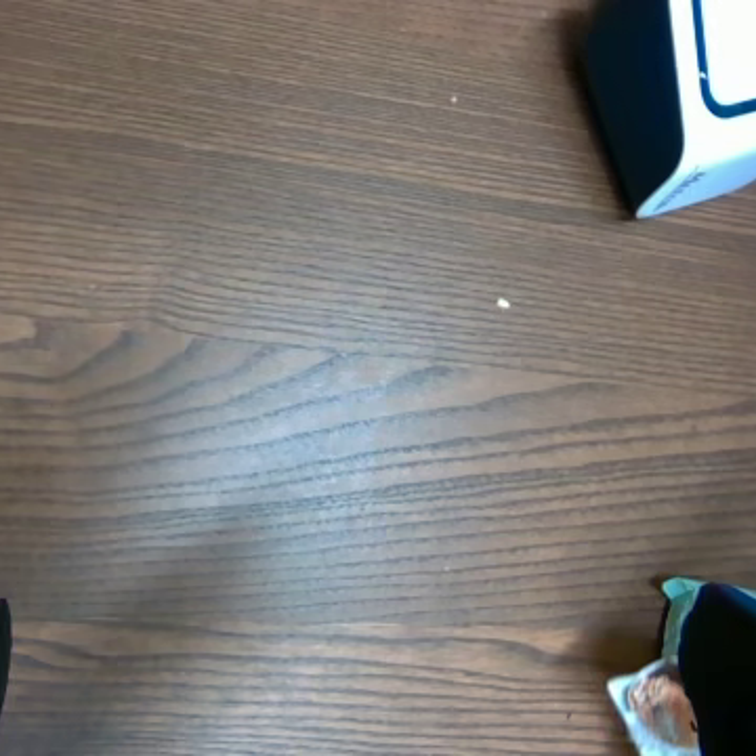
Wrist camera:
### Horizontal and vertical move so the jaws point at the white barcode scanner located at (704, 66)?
17.1 cm right and 6.6 cm up.

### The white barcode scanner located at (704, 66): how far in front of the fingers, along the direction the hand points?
About 26.3 cm.

